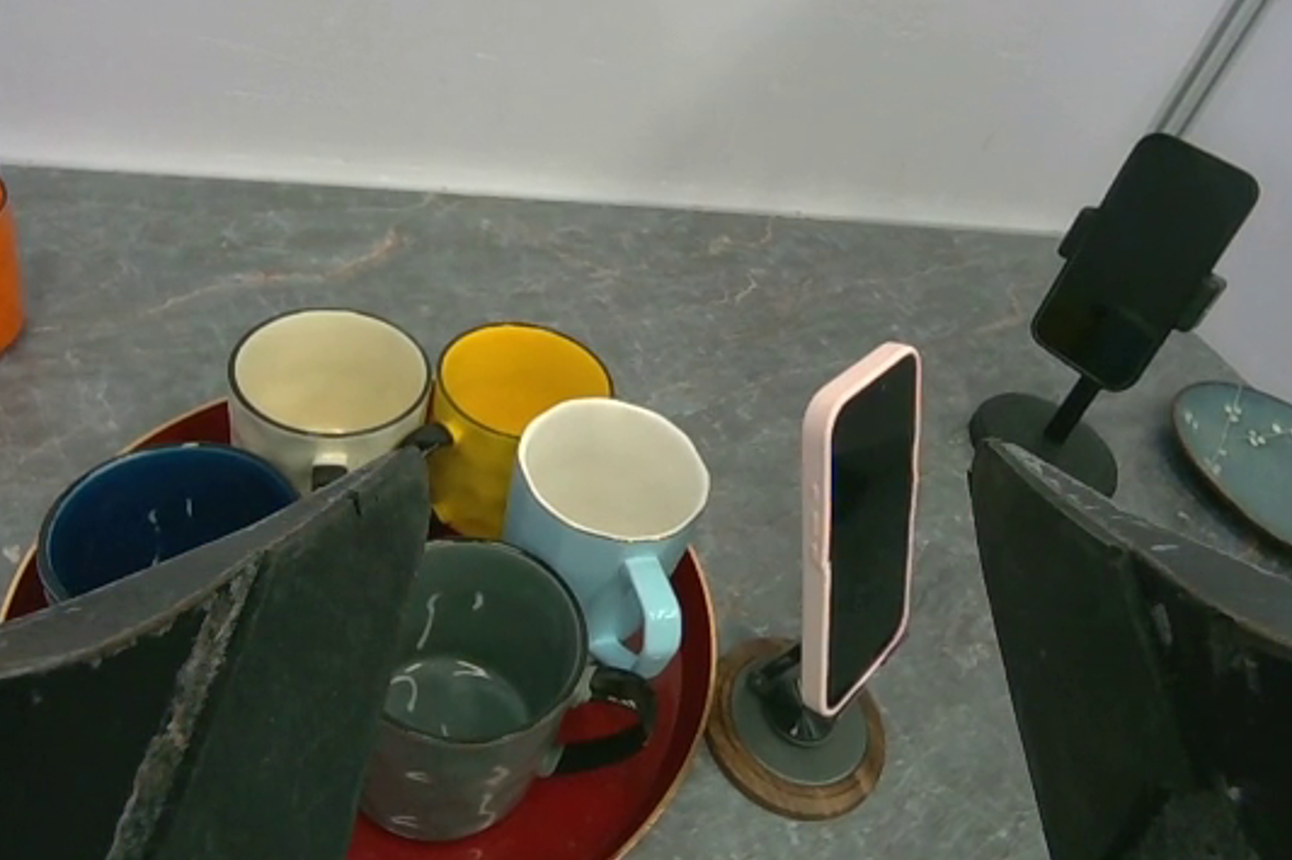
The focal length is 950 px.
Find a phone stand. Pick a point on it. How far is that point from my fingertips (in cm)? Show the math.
Where the fingertips would meet: at (698, 469), depth: about 14.9 cm
Phone stand: at (805, 764), depth: about 44.0 cm
Ahead = object depth - fingertip depth = 44.0 - 14.9 = 29.1 cm
Right of the fingertips: about 4.6 cm
Down from the fingertips: about 17.4 cm
Distance = sqrt(ahead^2 + right^2 + down^2) = sqrt(29.1^2 + 4.6^2 + 17.4^2) = 34.2 cm
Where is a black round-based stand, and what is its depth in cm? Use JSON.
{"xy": [1053, 432], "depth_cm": 68.7}
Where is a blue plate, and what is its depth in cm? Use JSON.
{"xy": [1268, 456], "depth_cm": 78.4}
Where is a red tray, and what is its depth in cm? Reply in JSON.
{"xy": [575, 829], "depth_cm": 38.9}
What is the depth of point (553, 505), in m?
0.409
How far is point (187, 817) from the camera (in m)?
0.081
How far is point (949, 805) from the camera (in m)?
0.457
